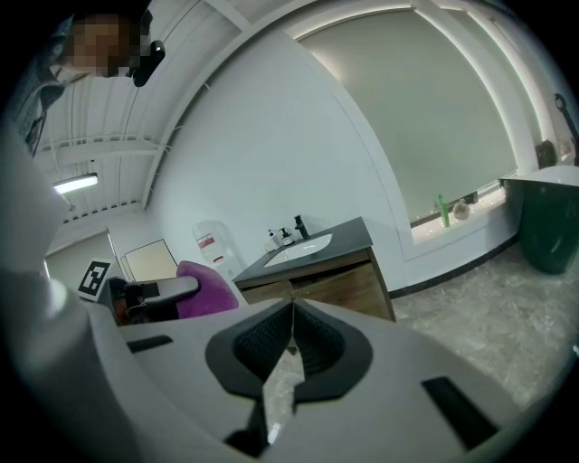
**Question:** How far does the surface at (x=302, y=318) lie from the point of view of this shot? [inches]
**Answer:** 3.4 in

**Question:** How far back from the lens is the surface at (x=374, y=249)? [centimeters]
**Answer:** 88.8 cm

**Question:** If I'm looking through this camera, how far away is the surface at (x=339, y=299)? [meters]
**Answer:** 0.546 m

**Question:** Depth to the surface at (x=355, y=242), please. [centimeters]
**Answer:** 51.1 cm

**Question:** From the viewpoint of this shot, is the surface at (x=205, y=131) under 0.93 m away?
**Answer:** no

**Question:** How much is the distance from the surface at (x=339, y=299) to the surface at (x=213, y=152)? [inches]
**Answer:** 64.8 in

